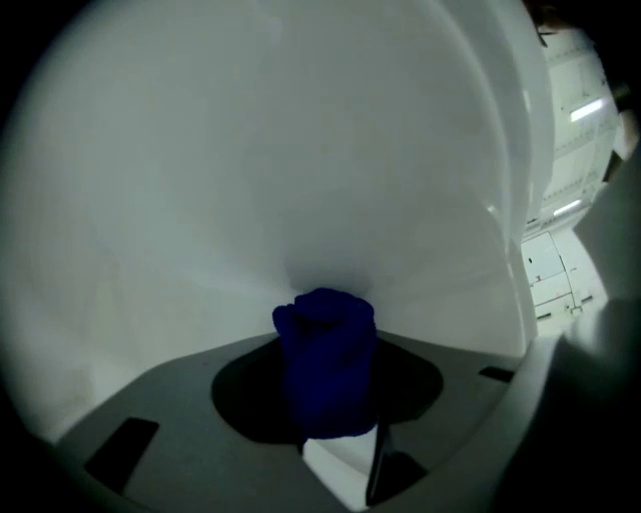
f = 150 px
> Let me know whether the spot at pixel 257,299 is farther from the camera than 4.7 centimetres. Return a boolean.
true
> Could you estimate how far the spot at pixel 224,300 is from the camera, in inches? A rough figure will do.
Roughly 4 inches from the viewpoint.
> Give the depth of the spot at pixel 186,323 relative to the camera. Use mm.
About 98 millimetres from the camera.
